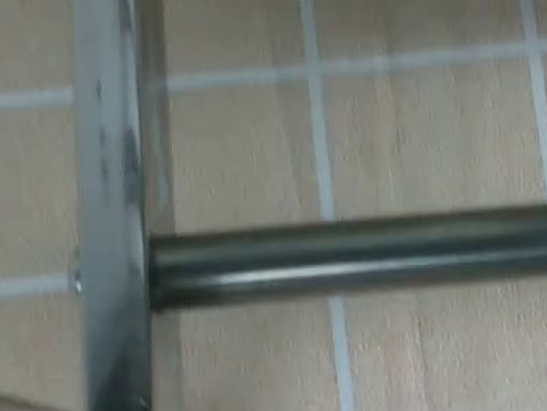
From where the picture was taken, the surface at (64, 54) is about 10.8 inches away.
The camera depth at the surface at (179, 142) is 10.5 inches.
A straight line from the surface at (179, 142) to the surface at (64, 54) would be 1.3 inches long.
The estimated distance from the surface at (374, 91) to the surface at (91, 111) is 3.6 inches.
